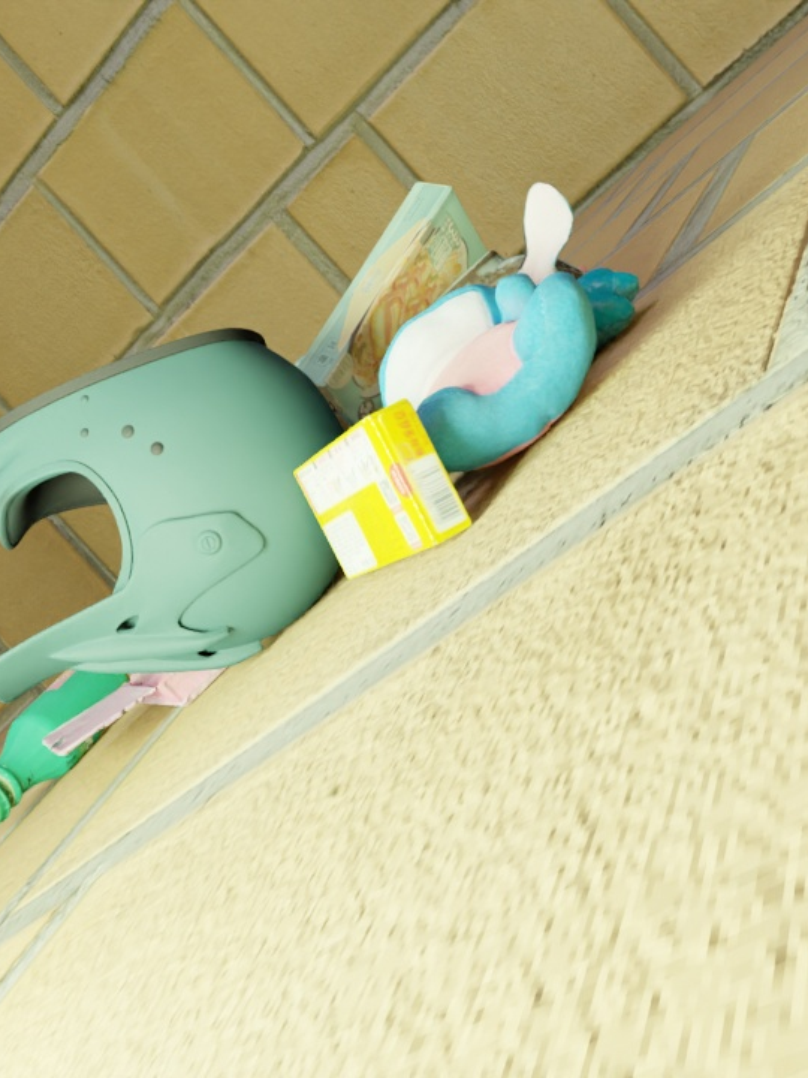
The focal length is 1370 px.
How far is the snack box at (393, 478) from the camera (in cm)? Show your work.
Edges: (360, 420), (426, 550)
True span ≈ 8.2 cm
Apparent span = √((426 − 360)² + (550 − 420)²) = 146 px
Distance = focal length × true span / apparent span = 1370 × 8.2 / 146 = 76.9 cm
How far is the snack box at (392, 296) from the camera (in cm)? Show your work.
Edges: (460, 203), (324, 396)
True span ≈ 18.8 cm
Apparent span = √((460 − 324)² + (396 − 203)²) = 236 px
Distance = focal length × true span / apparent span = 1370 × 18.8 / 236 = 109.1 cm
